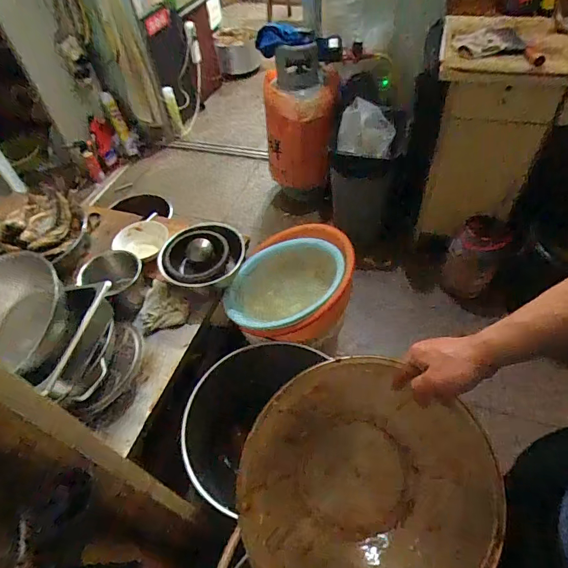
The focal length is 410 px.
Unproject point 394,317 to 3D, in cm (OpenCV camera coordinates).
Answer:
(44.6, 13.5, 165.3)

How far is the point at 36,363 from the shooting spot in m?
0.857

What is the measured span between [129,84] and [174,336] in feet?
6.016

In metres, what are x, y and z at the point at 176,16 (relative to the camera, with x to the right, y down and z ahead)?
(-0.584, -1.449, 2.217)

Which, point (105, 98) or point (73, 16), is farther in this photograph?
point (105, 98)

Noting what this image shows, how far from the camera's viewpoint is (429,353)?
0.487 metres

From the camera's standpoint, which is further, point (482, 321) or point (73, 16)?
point (73, 16)

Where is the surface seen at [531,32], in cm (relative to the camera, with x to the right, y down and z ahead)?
(71.9, -73.2, 119.0)

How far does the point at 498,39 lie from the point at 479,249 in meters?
0.656

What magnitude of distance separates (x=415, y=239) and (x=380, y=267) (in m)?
0.213

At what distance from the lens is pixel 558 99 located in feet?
3.938

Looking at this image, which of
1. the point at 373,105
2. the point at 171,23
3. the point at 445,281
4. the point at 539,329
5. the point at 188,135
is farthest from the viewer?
the point at 188,135

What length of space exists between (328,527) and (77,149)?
2.240 meters

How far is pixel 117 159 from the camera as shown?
250.7cm

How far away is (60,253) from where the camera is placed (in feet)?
3.543

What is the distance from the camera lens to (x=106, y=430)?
0.887 metres

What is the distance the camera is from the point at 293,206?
223.8cm

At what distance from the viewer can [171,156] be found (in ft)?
7.484

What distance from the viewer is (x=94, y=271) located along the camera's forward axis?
109.7 cm

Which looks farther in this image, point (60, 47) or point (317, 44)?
point (60, 47)

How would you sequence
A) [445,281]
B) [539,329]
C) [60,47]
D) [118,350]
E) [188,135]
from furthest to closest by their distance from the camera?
[188,135] → [60,47] → [445,281] → [118,350] → [539,329]

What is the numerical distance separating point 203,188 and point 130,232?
0.943m

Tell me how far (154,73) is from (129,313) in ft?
5.869
